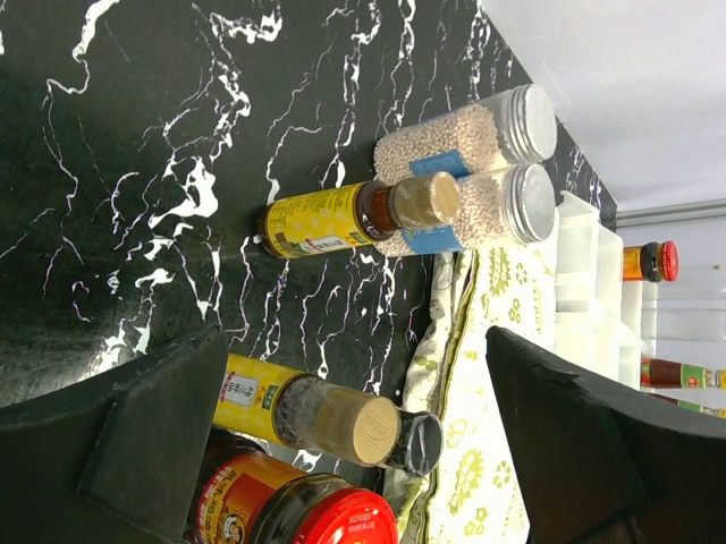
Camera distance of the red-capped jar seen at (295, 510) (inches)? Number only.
7.7

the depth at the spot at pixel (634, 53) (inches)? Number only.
23.5

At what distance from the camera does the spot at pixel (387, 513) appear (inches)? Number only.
8.3

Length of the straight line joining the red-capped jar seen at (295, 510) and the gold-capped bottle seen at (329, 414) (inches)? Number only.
1.9

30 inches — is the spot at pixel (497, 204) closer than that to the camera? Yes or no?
yes

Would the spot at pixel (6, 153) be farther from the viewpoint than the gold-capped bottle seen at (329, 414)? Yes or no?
yes

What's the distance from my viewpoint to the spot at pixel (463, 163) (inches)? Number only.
14.0

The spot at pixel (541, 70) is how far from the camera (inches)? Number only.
26.0

